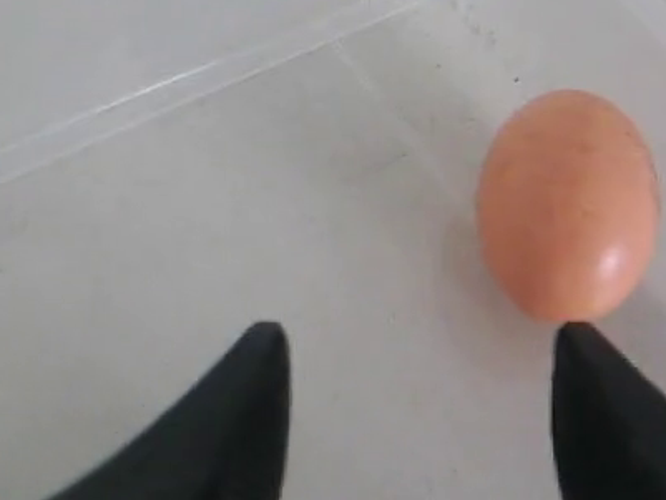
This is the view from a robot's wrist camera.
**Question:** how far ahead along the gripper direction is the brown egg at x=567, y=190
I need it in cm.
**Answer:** 6.1 centimeters

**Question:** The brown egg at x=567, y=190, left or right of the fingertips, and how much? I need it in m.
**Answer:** Right by 0.030 meters

